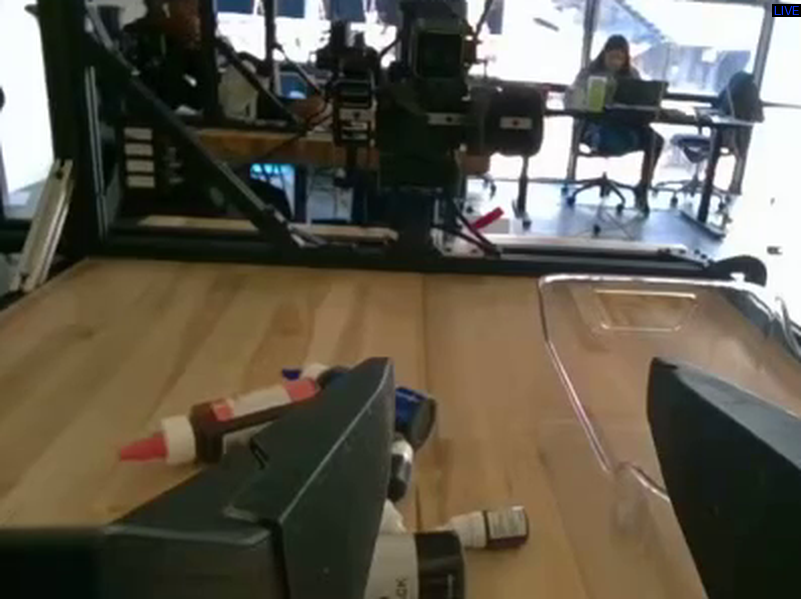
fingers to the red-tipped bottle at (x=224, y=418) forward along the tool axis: 9 inches.
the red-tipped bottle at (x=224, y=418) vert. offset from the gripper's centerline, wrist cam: 6 inches down.
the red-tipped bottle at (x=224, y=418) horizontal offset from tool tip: 6 inches to the left.
